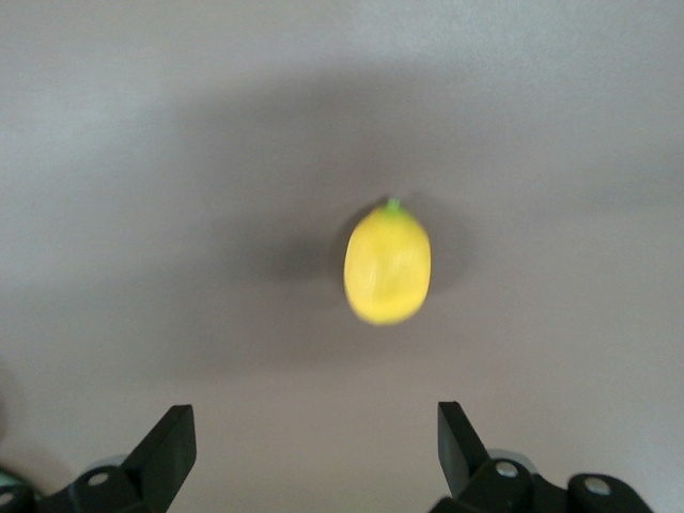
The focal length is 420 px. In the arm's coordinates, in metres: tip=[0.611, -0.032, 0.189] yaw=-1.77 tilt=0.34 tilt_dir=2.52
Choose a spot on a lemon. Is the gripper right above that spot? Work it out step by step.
Lemon: at (388, 250)
Spot straight below the gripper: (353, 268)
Error right in the picture: about 0.023 m
Error up in the picture: about 0.013 m
Picture right, in the arm's axes = (cos(yaw), sin(yaw)) = (cos(-1.77), sin(-1.77)) = (-0.198, -0.980)
Picture up, in the arm's axes = (-sin(yaw), cos(yaw)) = (0.980, -0.198)
Move = error right * picture right + error up * picture up = 0.023 * (-0.198, -0.980) + 0.013 * (0.980, -0.198) = (0.008, -0.025) m
New position = tip + move = (0.611, -0.032) + (0.008, -0.025) = (0.619, -0.057) m
Length of the move = sqrt(0.008^2 + (-0.025)^2) = 0.026 m
Lined up (within 0.02 m)? 0.026 >= 0.02, so no
